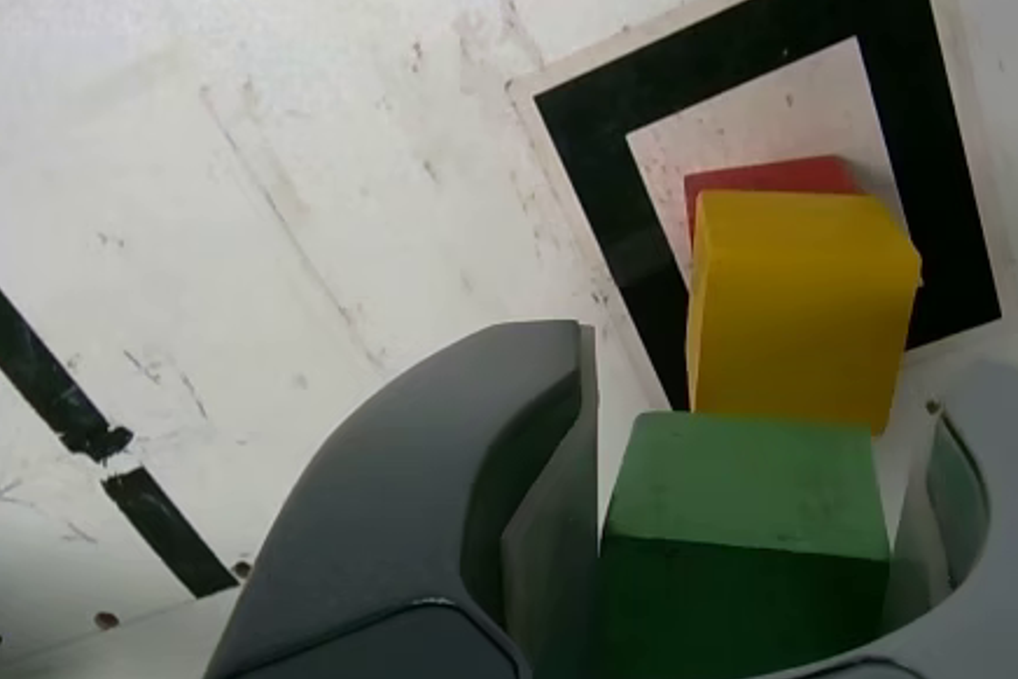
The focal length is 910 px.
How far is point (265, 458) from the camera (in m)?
0.30
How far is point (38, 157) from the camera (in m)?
0.25
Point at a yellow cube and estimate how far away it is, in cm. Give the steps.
Position in the image: (802, 309)
Endpoints: (691, 302), (906, 317)
Apparent span = √((906 − 691)² + (317 − 302)²) = 216 px
Real span ≈ 4.2 cm
Depth = focal length × real span ÷ apparent span = 910 × 4.2 ÷ 216 = 17.7 cm
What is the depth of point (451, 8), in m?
0.23
